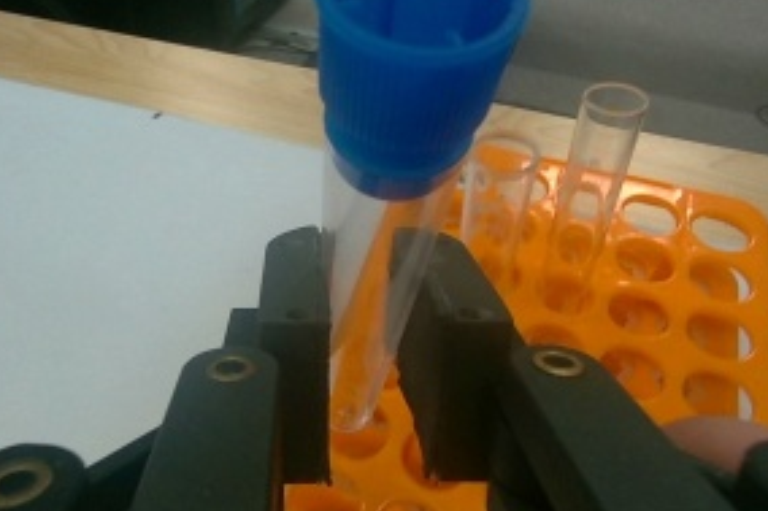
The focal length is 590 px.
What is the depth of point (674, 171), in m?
0.32
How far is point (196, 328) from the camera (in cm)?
24.5
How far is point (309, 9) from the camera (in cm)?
177.9
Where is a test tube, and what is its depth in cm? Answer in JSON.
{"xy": [615, 104], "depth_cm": 14.5}
